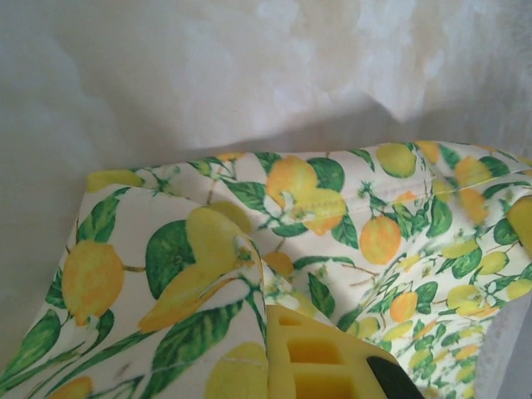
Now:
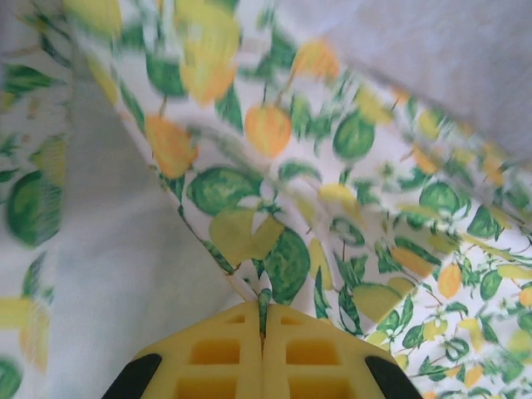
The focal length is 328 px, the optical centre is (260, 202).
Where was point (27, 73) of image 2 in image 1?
out of view
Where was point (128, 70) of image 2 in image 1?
out of view
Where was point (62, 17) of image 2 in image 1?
out of view
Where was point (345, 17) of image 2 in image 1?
[490, 12]
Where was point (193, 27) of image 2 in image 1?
out of view
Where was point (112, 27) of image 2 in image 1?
out of view
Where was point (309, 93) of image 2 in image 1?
[453, 50]
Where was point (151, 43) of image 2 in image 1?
out of view
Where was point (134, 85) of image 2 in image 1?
out of view
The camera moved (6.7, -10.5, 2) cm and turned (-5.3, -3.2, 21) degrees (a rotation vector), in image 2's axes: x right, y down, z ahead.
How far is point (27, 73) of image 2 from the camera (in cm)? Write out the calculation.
Match in image 1: out of view, so can't triangulate
Depth by eye ≈ 11.0 cm
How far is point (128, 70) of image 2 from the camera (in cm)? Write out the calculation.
Match in image 1: out of view, so can't triangulate
Depth by eye ≈ 13.1 cm
